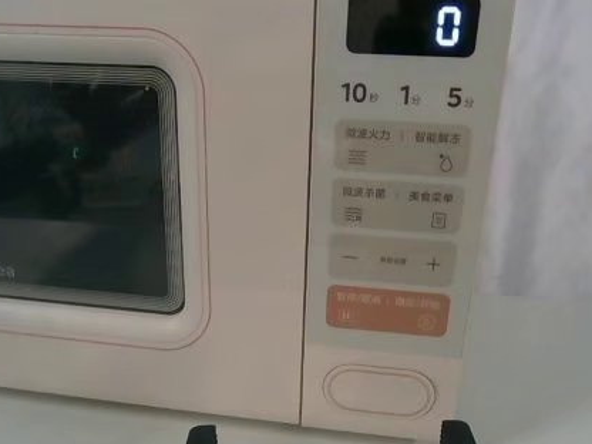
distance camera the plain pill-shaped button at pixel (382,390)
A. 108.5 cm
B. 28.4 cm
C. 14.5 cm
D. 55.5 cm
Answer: B
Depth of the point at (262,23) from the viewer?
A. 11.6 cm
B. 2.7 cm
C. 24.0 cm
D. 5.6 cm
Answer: C
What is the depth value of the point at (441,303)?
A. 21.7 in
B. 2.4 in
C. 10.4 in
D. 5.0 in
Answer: C
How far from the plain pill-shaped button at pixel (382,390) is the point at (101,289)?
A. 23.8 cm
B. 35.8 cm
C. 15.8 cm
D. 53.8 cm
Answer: C
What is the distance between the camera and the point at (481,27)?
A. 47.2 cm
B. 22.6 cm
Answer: B
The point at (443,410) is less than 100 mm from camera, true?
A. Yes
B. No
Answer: B
